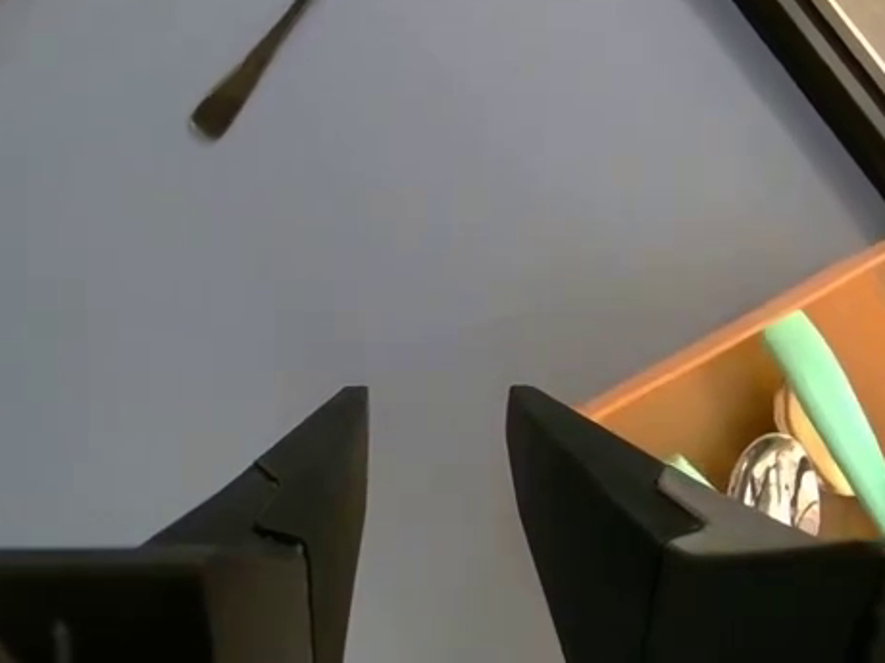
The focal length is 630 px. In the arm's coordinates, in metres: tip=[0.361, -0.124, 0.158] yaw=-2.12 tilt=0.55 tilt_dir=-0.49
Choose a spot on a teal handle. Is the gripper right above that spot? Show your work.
Teal handle: at (795, 343)
Spot straight below the gripper: (431, 431)
Error right in the image ≈ 0.143 m
Error up in the image ≈ 0.035 m
Image right, in the arm's axes = (cos(yaw), sin(yaw)) = (cos(-2.12), sin(-2.12)) = (-0.522, -0.853)
Image up, in the arm's axes = (-sin(yaw), cos(yaw)) = (0.853, -0.522)
Move = error right × image right + error up × image up = 0.143 × (-0.522, -0.853) + 0.035 × (0.853, -0.522) = (-0.045, -0.140) m
Target = tip + move = (0.361, -0.124) + (-0.045, -0.140) = (0.316, -0.264) m
Length of the move = √((-0.045)² + (-0.140)²) = 0.147 m
Lined up (within 0.02 m)? 0.147 ≥ 0.02, so no
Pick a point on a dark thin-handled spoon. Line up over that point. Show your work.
Dark thin-handled spoon: at (214, 114)
Spot straight below the gripper: (431, 431)
Error right in the image ≈ -0.098 m
Error up in the image ≈ 0.141 m
Image right, in the arm's axes = (cos(yaw), sin(yaw)) = (cos(-2.12), sin(-2.12)) = (-0.522, -0.853)
Image up, in the arm's axes = (-sin(yaw), cos(yaw)) = (0.853, -0.522)
Move = error right × image right + error up × image up = -0.098 × (-0.522, -0.853) + 0.141 × (0.853, -0.522) = (0.171, 0.010) m
Target = tip + move = (0.361, -0.124) + (0.171, 0.010) = (0.532, -0.114) m
Length of the move = √(0.171² + 0.010²) = 0.171 m
Already lined up (within 0.02 m)? 0.171 ≥ 0.02, so no
